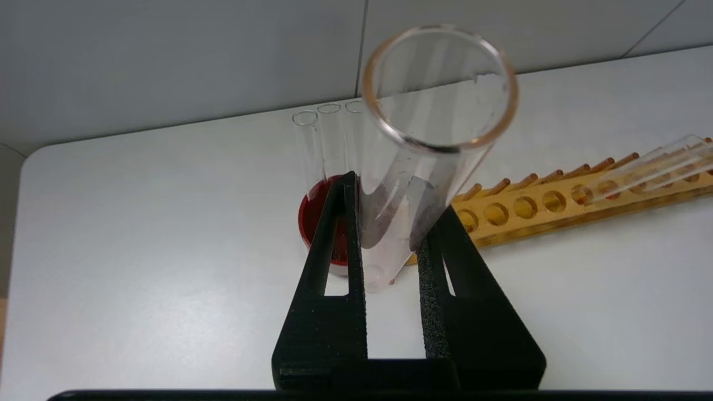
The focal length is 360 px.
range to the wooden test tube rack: 326 millimetres.
